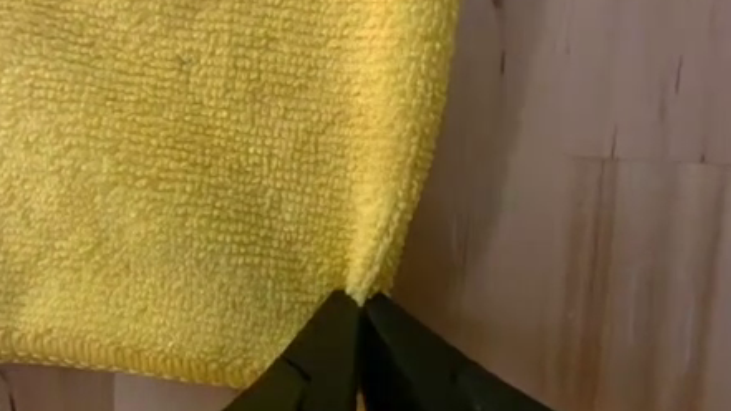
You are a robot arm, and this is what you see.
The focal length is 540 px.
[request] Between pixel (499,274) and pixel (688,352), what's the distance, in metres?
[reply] Around 0.040 m, point to point.
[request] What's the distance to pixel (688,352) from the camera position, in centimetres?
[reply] Pixel (688,352) sits about 10.9 cm away.
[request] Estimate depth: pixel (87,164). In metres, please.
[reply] 0.098 m or so.
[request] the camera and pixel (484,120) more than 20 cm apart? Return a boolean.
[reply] false
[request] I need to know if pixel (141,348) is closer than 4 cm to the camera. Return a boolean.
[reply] false
